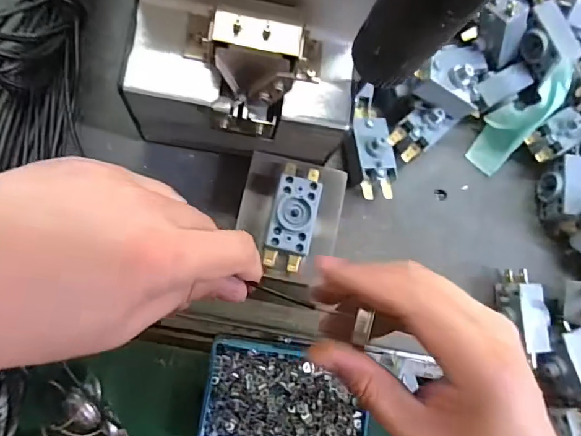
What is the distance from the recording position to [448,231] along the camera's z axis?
1.093 ft

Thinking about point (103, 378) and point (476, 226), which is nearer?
point (103, 378)

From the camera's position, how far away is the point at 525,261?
0.330 m

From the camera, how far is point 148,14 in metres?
0.237

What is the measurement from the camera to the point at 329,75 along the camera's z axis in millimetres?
255

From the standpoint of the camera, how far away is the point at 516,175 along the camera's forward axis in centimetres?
34.4

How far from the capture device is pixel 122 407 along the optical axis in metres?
0.301

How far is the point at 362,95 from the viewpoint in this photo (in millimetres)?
317

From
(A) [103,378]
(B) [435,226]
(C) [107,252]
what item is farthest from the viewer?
(B) [435,226]

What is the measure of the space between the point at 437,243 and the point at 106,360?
0.825 feet

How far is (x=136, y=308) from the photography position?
0.542ft

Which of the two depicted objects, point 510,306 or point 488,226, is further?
point 488,226

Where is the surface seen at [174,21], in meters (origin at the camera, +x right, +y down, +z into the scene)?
(-0.063, -0.106, 0.238)

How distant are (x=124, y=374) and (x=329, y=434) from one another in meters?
0.147

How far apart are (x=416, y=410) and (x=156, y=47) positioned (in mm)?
218

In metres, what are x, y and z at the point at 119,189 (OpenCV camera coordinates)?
(-0.065, -0.011, 0.168)

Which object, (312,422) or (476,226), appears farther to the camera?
(476,226)

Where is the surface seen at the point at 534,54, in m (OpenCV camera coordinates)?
(0.180, -0.120, 0.322)

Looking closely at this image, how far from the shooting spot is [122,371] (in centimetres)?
30.5

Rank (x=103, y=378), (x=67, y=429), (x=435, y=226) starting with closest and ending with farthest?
1. (x=67, y=429)
2. (x=103, y=378)
3. (x=435, y=226)

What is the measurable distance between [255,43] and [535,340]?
0.259 m

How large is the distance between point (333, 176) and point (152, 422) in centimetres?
21.0

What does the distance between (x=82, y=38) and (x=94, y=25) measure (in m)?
0.013
